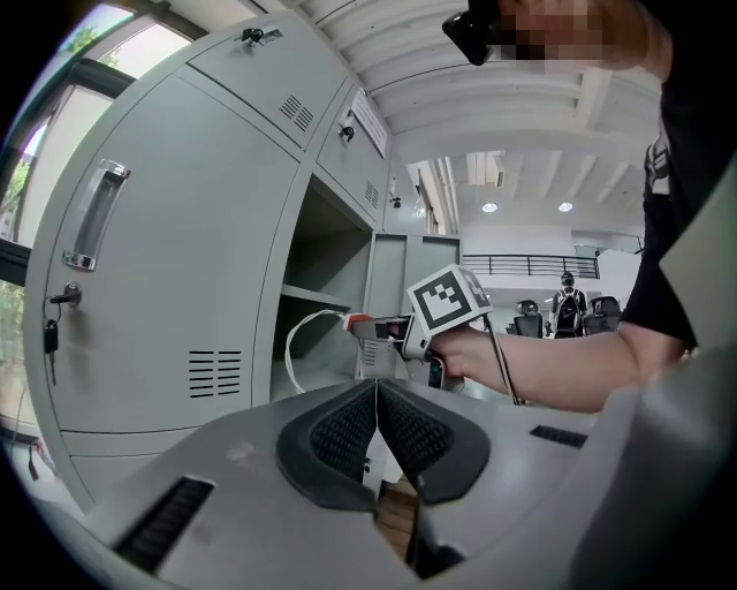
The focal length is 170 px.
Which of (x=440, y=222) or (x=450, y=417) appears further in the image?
(x=440, y=222)

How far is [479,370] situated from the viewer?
0.18 meters

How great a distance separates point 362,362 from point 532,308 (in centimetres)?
236.5

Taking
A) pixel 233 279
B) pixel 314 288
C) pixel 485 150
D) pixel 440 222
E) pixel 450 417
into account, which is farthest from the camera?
pixel 440 222

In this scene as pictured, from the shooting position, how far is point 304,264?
2.135 ft

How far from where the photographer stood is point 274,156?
20.9 cm

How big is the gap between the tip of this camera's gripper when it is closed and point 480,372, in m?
0.15

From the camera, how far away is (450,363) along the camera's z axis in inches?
7.85

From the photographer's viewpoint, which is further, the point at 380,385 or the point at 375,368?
the point at 375,368

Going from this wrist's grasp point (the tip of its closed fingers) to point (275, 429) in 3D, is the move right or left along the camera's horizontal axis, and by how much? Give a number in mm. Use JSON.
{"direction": "left", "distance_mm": 45}

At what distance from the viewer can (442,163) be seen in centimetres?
388.0

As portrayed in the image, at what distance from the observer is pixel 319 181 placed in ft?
0.99

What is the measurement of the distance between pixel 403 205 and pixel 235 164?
65.5 cm

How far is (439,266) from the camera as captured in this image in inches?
17.87

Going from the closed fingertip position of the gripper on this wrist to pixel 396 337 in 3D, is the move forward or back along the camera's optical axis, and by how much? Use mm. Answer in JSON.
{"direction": "forward", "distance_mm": 124}

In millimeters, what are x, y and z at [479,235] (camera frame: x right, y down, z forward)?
(4261, -2296, 5999)

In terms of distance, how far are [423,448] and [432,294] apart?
0.512 feet

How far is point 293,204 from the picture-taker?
0.26 metres

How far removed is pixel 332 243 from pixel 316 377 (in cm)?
43.4

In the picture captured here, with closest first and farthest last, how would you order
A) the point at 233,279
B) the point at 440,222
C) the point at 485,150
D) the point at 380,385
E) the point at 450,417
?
1. the point at 450,417
2. the point at 380,385
3. the point at 233,279
4. the point at 485,150
5. the point at 440,222

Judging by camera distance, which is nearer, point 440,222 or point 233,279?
point 233,279

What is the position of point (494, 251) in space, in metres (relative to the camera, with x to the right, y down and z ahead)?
(4.679, -1.604, 5.691)

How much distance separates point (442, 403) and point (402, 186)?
2.681 feet

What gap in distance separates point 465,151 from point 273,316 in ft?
6.14

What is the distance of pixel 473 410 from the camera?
0.06m

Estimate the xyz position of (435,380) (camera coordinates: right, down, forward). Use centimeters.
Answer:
(8.5, 11.4, 20.6)

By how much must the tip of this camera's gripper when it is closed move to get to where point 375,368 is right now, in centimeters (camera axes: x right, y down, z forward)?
(0.5, 14.4, 33.0)
